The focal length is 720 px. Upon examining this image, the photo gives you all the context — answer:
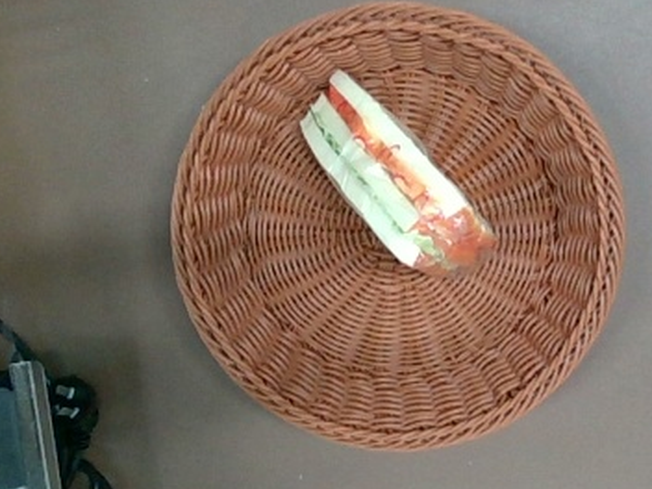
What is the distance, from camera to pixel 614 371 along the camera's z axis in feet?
1.690

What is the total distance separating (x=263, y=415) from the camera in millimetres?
562

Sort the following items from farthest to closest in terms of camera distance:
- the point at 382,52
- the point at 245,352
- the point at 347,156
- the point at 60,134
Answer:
the point at 60,134 → the point at 245,352 → the point at 382,52 → the point at 347,156

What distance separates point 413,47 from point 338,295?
17.9 centimetres

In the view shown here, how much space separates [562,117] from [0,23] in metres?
0.385

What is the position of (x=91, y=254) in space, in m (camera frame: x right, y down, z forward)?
(-0.170, 0.009, 0.555)

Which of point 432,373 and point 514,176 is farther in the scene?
point 432,373

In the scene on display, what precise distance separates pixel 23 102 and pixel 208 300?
0.195 metres

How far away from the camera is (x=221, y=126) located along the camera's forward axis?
470 mm

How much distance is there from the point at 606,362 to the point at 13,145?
459 millimetres

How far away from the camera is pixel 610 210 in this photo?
0.438 metres

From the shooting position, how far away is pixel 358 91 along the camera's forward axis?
455 millimetres

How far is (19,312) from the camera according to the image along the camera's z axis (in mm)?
572

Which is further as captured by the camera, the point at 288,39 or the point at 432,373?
the point at 432,373

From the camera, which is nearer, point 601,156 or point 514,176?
point 601,156

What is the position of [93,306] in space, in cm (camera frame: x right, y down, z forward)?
(-17.2, 4.8, 56.3)

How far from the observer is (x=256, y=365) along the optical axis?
50.6 centimetres

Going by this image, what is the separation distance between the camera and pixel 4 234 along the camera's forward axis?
1.841 ft

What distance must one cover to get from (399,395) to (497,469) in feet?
0.357

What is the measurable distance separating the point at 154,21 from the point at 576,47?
287 mm

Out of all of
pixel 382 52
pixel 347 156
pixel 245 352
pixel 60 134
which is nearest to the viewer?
pixel 347 156

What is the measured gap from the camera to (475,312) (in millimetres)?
508

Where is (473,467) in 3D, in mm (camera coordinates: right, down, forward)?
(116, 175, 546)
